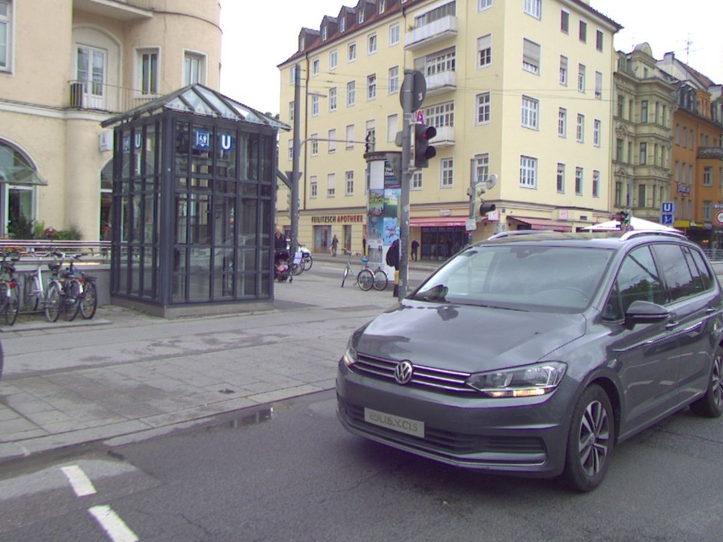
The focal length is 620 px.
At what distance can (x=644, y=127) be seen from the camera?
5300cm

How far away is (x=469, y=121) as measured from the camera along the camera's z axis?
1587 inches

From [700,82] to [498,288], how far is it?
77624 millimetres

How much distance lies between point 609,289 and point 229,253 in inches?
371

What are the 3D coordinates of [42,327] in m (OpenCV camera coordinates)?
(-4.69, 0.81, 8.71)

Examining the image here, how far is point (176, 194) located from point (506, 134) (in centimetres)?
2929

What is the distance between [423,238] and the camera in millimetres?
43765

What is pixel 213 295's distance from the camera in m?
11.1

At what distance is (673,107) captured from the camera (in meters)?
55.0

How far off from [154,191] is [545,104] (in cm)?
3580

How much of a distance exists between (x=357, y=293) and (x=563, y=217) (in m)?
30.1

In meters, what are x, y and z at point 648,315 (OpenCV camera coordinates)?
(1.93, 0.28, 4.50)

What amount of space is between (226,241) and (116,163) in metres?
2.65

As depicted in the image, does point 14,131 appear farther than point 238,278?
Yes

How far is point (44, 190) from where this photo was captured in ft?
60.3

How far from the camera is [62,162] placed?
1874 cm

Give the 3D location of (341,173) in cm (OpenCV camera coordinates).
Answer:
(-173, -783, 5162)

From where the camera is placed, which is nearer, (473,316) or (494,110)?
(473,316)

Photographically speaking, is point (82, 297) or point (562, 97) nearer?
point (82, 297)

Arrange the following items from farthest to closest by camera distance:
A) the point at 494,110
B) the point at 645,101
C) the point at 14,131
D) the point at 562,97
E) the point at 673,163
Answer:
1. the point at 673,163
2. the point at 645,101
3. the point at 562,97
4. the point at 494,110
5. the point at 14,131

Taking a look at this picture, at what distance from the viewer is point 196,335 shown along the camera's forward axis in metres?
8.77

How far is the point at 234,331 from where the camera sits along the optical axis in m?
9.23

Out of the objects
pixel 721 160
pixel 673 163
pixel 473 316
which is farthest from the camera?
pixel 721 160
